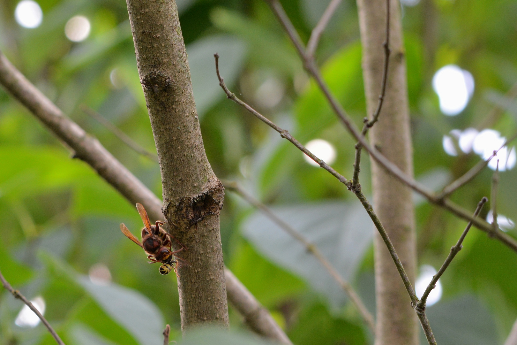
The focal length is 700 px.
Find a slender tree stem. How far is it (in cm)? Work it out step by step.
Position in the image: (340, 178)
Edge pixels: (214, 56), (431, 333)
Size in pixels = √((431 - 214)² + (333 - 56)²) = 352 px
Physical size ≈ 13.3 cm
Distance = focal length × physical size / size in pixels = 700 × 13.3 / 352 = 26.4 cm
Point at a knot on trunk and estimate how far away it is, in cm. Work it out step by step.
Position in the image: (198, 207)
Edge pixels: (174, 223), (224, 189)
Size in pixels = √((224 - 174)² + (223 - 189)²) = 60 px
Physical size ≈ 2.4 cm
Distance = focal length × physical size / size in pixels = 700 × 2.4 / 60 = 28.0 cm
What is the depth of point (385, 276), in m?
0.40
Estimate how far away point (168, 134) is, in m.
0.26
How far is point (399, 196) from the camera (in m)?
0.41
